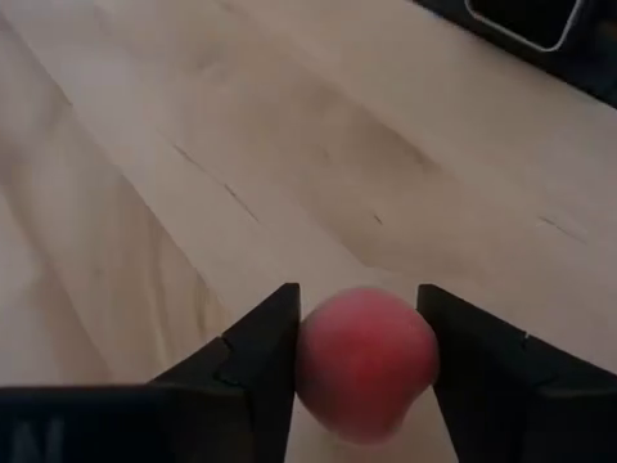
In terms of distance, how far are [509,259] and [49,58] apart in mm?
268

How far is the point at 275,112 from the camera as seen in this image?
0.189 meters

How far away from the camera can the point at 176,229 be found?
17.4 centimetres

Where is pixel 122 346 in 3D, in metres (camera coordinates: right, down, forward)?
(-0.069, 0.043, 0.156)

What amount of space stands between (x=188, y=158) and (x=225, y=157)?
0.018m

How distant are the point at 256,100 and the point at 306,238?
7.7 centimetres

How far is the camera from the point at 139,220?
0.180m

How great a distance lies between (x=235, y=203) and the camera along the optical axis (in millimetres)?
172

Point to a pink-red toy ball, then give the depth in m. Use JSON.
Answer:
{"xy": [366, 360], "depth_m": 0.086}

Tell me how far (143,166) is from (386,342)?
15.0 centimetres

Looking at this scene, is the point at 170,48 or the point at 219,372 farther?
the point at 170,48

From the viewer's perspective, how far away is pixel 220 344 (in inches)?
2.87

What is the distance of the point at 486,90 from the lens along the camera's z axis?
16.8cm

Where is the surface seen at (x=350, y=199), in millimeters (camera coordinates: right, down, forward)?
(16, -12, 161)

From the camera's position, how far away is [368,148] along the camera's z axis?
0.169 m

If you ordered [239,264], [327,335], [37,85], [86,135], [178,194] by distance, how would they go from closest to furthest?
[327,335]
[239,264]
[178,194]
[86,135]
[37,85]

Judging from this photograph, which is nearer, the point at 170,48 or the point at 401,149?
the point at 401,149

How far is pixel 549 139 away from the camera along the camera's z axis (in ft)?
0.500
